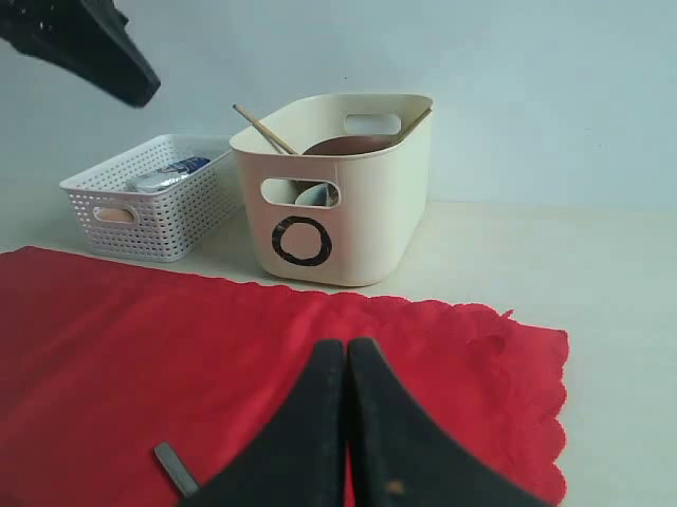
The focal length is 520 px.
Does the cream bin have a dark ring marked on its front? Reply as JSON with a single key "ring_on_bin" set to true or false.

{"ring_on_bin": true}

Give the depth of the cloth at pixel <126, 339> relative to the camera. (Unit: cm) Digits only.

45.6

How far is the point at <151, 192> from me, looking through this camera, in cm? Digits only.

58.3

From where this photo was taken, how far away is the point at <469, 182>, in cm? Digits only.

64.9

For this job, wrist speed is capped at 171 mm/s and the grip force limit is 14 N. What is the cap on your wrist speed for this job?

My wrist speed is capped at 171 mm/s.

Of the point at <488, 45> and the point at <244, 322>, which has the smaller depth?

point at <244, 322>

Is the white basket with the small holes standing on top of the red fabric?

No, it's behind it.

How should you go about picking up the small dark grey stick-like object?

Close your fingers gently across its narrow width so you don't pinch up the fabric under it.

